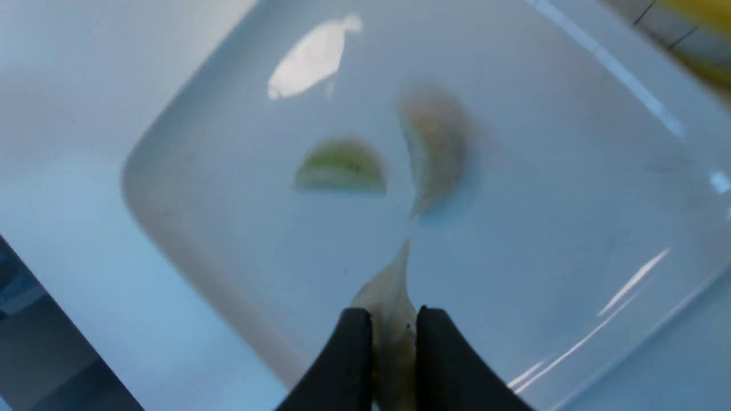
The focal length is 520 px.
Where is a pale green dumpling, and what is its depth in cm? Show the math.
Position in the image: (341, 166)
Opposite edges: (303, 162), (380, 165)
Size in pixels = √((380 - 303)² + (165 - 162)²) = 77 px
Actual size ≈ 4.2 cm
Depth = focal length · actual size / size in pixels = 520 · 4.2 / 77 = 28.4 cm
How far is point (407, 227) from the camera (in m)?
0.267
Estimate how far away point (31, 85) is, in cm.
32.2
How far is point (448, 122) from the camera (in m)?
0.263
